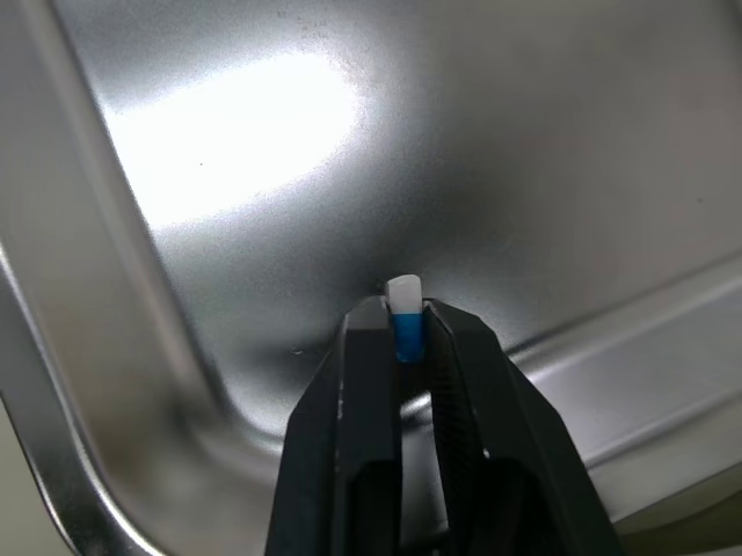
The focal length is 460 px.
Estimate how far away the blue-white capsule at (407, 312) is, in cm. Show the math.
Physical span ≈ 2.0 cm
Edges: (401, 275), (415, 361)
Span in pixels = √((415 − 401)² + (361 − 275)²) = 87 px
Depth = focal length × physical span ÷ span in pixels = 460 × 2.0 ÷ 87 = 10.6 cm
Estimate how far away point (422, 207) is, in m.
0.11
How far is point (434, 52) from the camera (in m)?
0.11
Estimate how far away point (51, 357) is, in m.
0.10
